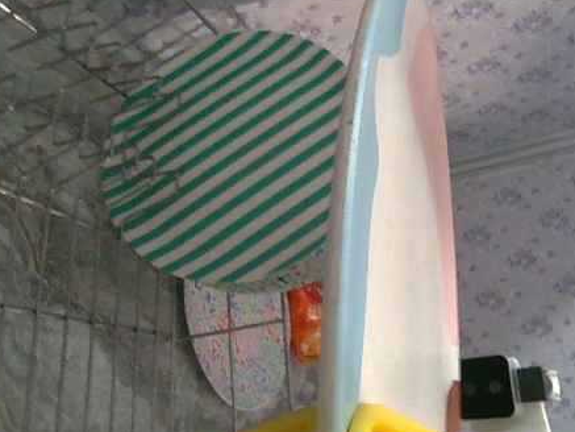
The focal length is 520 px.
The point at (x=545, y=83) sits 734 millimeters from the camera.
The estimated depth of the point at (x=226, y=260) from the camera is 439 millimeters.
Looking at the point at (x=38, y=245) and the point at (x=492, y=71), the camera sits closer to the point at (x=38, y=245).
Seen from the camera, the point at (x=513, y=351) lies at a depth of 806 millimeters.
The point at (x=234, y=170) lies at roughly 468 millimeters from the camera.
